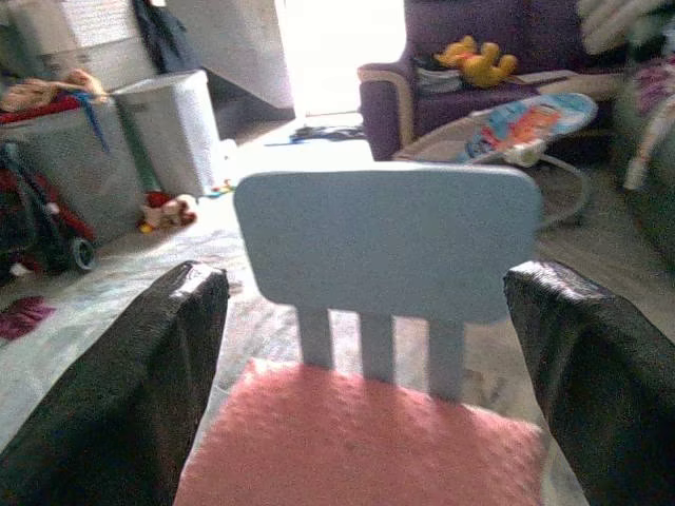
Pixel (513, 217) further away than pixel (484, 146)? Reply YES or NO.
NO.

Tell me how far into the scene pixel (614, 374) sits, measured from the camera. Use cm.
6.6 centimeters.

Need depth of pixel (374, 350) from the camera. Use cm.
55.7 centimeters.

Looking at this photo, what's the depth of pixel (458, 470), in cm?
45.1 centimeters.

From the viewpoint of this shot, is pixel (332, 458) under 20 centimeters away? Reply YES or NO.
NO.

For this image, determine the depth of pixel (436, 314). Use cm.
49.8 centimeters.

